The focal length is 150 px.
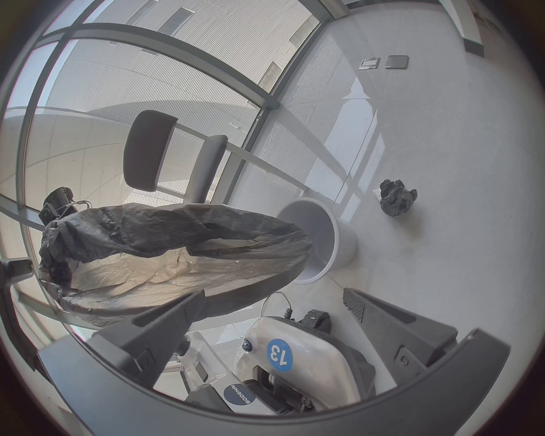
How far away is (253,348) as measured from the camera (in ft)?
1.23

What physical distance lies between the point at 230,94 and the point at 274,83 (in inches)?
17.15

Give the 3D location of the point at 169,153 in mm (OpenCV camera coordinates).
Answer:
(-782, -500, 924)

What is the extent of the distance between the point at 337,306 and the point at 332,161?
603 mm

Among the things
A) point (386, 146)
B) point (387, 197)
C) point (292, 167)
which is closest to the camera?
point (387, 197)

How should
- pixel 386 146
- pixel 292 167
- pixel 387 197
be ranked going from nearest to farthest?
pixel 387 197
pixel 386 146
pixel 292 167

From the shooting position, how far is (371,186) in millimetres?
464

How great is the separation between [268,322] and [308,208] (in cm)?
38.3

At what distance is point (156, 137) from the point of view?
51.2 centimetres

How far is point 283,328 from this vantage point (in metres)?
0.36

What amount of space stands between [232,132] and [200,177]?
865mm

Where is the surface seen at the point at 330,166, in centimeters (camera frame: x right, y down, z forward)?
(26.3, -23.4, 60.9)

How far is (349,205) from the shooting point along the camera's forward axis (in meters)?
0.52

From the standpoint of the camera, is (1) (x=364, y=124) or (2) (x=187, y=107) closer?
(1) (x=364, y=124)

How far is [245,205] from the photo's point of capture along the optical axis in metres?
1.07

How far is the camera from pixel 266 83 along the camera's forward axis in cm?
100.8

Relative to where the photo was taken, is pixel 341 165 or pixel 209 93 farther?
pixel 209 93

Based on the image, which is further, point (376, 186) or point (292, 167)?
point (292, 167)

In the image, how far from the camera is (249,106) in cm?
105.7

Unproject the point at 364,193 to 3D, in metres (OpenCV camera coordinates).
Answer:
(0.342, -0.094, 0.483)

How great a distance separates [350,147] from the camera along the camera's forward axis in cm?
54.7

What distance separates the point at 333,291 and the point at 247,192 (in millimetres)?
866

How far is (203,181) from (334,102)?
79.1cm
